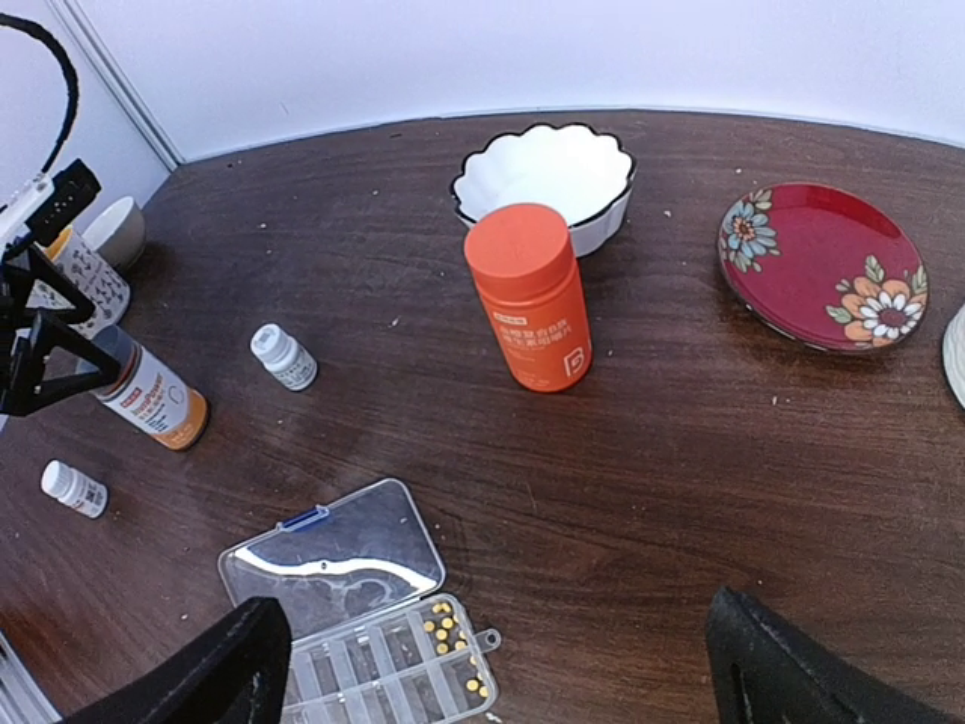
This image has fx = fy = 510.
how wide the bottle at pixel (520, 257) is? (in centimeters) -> about 4.9 centimeters
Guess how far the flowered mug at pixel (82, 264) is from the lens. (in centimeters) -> about 44.0 centimeters
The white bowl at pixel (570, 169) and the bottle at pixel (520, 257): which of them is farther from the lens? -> the white bowl
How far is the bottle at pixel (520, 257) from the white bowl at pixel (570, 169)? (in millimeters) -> about 204 millimeters
